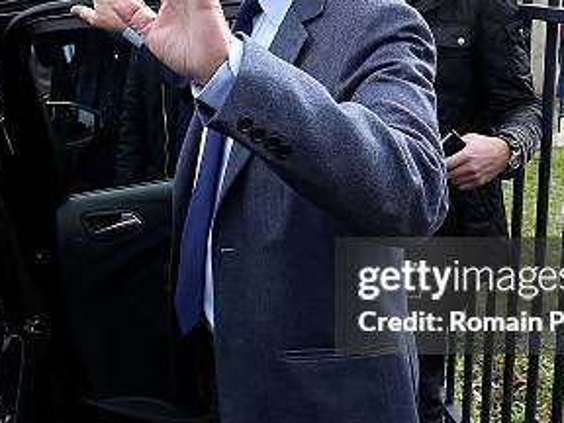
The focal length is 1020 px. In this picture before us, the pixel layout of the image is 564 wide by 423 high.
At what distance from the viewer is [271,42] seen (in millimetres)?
1735

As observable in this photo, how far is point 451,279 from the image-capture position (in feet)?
9.48

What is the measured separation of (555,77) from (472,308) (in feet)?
2.36

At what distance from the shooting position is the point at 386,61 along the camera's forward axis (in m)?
1.57

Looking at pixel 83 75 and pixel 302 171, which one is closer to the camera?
pixel 302 171

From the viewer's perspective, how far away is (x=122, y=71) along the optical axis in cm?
294

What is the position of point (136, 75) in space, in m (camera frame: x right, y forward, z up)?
(-0.42, 2.92, 0.39)

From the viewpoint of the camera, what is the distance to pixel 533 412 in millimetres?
2852

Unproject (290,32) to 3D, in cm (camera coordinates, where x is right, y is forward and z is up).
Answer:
(1, 169, 30)

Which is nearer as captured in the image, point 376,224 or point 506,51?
point 376,224

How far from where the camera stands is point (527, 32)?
2.87 m

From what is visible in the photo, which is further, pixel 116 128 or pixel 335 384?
pixel 116 128

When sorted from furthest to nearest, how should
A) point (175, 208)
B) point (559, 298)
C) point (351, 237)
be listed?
point (559, 298)
point (175, 208)
point (351, 237)

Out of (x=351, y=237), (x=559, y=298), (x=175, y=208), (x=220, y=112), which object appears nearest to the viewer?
(x=220, y=112)

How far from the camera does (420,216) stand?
1.50 meters

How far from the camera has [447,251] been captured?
291cm

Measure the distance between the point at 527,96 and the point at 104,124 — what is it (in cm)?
121

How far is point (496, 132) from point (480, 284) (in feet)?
1.67

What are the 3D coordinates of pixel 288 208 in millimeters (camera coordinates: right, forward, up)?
(10, 1624, 5)

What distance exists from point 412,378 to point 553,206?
17.9 feet

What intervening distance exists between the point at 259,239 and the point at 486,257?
152cm

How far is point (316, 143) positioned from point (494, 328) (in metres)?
1.90

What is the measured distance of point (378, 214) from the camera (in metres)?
1.43
